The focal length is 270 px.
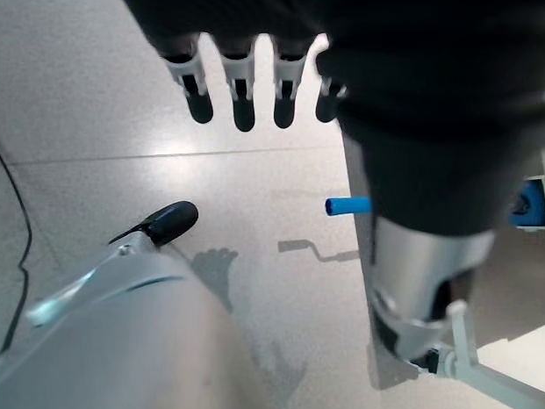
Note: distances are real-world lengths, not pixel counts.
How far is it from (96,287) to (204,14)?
216mm

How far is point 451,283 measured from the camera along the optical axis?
0.247 feet

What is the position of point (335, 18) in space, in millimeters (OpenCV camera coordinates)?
(14, -40, 61)

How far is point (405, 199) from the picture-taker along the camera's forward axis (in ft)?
0.23

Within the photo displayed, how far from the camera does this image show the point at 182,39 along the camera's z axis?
98 millimetres

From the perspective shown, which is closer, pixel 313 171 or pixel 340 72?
pixel 340 72

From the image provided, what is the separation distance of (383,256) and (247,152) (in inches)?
23.13

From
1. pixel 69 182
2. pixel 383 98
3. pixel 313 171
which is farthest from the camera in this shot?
pixel 313 171

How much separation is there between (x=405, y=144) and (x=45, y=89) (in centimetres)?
70.2

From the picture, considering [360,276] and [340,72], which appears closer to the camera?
[340,72]

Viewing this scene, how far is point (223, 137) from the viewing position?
63.3 cm

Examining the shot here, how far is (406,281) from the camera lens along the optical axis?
0.260 ft

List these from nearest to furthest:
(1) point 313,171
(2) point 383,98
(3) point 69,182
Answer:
(2) point 383,98, (3) point 69,182, (1) point 313,171

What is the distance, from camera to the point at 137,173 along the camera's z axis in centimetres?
58.0

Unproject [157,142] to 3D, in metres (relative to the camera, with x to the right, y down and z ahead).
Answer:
(-0.244, -0.131, 0.595)

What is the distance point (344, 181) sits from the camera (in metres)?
0.71

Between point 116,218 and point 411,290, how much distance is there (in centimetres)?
60.1

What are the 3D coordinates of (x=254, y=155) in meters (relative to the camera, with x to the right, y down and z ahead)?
(-0.041, -0.114, 0.650)

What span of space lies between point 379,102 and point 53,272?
656 mm

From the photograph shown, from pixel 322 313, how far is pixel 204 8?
685 mm

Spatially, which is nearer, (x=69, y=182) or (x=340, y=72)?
(x=340, y=72)

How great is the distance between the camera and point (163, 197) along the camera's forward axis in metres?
0.59

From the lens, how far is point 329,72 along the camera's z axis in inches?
2.77
